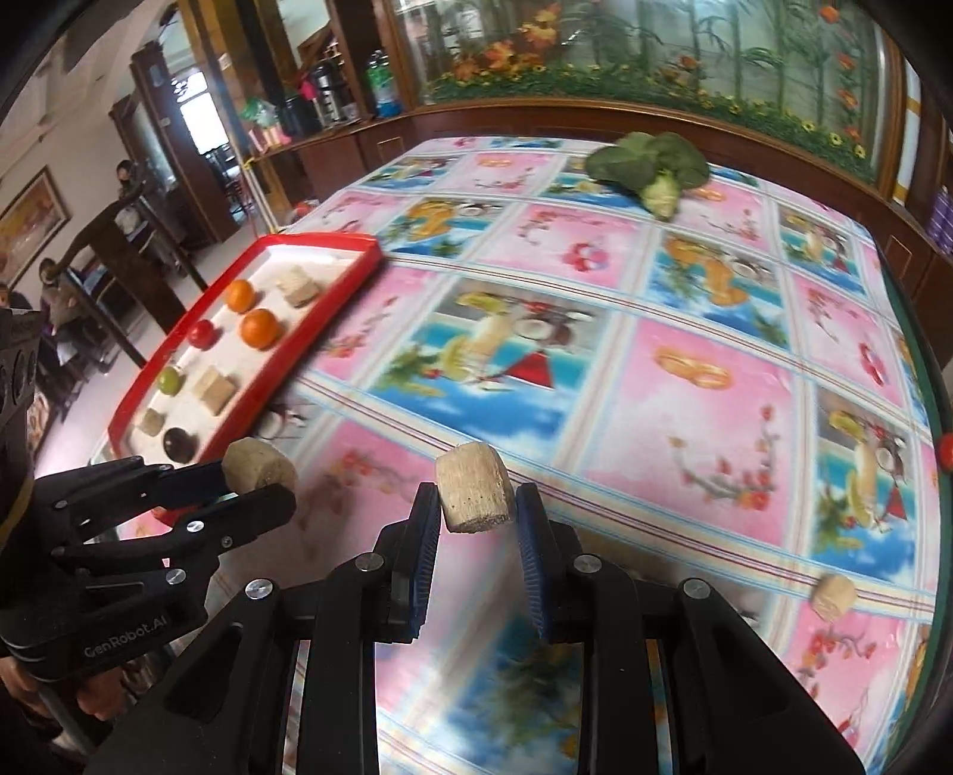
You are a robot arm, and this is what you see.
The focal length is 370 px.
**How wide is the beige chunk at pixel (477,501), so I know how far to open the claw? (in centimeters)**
2.3

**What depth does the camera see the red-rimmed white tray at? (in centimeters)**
33.9

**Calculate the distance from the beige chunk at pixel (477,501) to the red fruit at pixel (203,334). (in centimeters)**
33.4

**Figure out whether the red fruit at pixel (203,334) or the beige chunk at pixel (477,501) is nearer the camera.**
beige chunk

